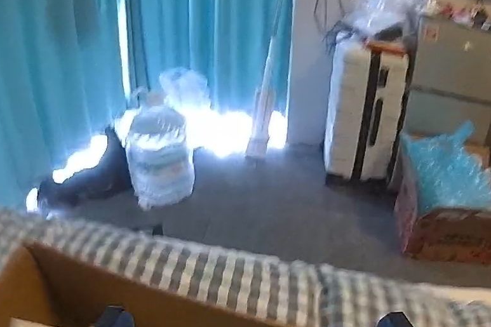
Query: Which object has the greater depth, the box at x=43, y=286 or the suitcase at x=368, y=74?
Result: the suitcase
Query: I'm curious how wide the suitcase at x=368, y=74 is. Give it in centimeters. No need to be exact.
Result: about 29 cm
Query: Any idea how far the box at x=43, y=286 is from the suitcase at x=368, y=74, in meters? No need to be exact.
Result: about 1.39 m
